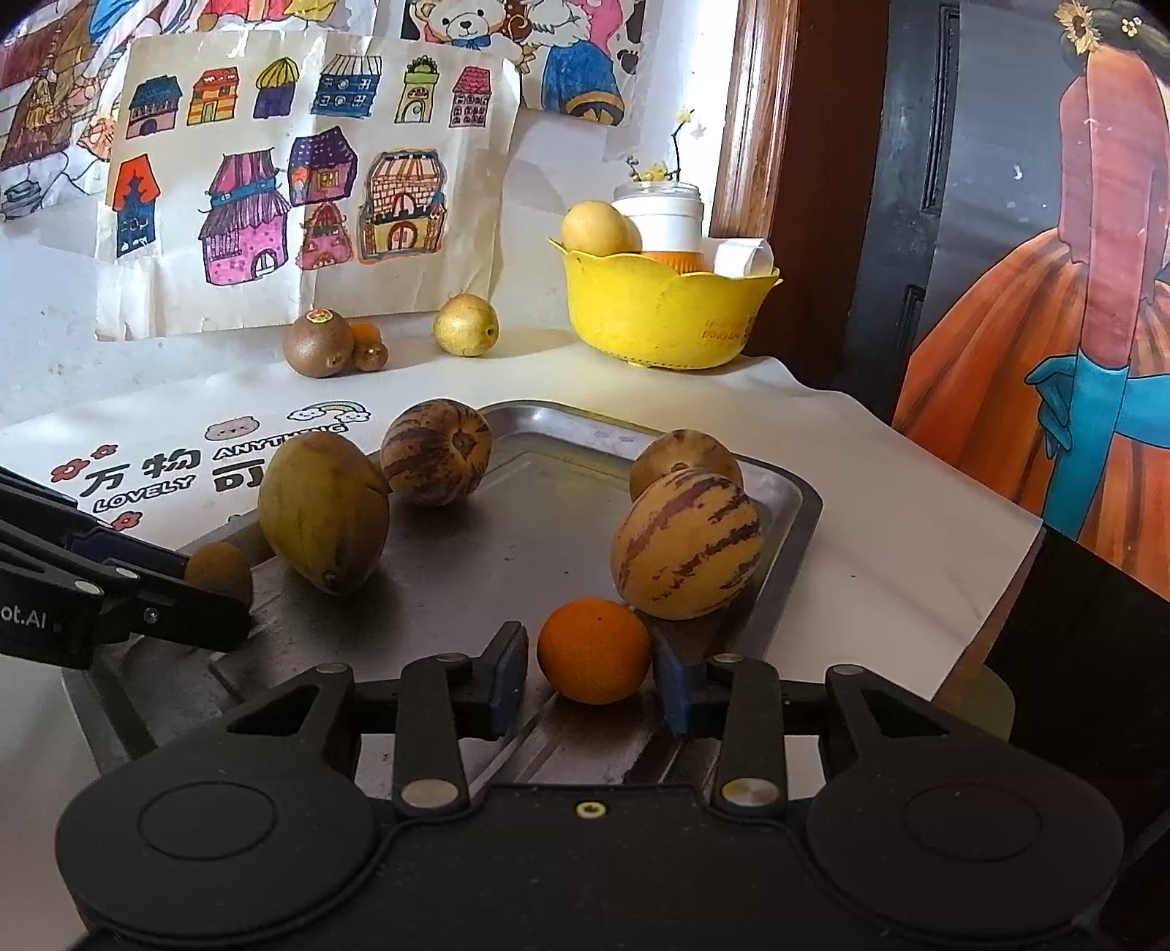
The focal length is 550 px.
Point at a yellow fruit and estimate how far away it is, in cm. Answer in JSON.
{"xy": [688, 546], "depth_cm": 16.6}
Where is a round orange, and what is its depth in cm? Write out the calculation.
Pixel: (591, 645)
Opposite edges: (593, 598), (593, 704)
Size in pixels = 704 − 598 = 106 px
Real size ≈ 3.0 cm
Distance = focal length × real size / size in pixels = 550 × 3.0 / 106 = 15.6 cm
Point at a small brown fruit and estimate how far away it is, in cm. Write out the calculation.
Pixel: (676, 450)
Opposite edges: (631, 468), (732, 455)
Size in pixels = √((732 − 631)² + (468 − 455)²) = 102 px
Real size ≈ 4.4 cm
Distance = focal length × real size / size in pixels = 550 × 4.4 / 102 = 23.7 cm
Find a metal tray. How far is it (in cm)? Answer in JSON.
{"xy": [526, 546], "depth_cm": 23.0}
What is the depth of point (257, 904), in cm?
3.2
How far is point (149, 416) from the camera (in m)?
0.30
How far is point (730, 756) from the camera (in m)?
0.06
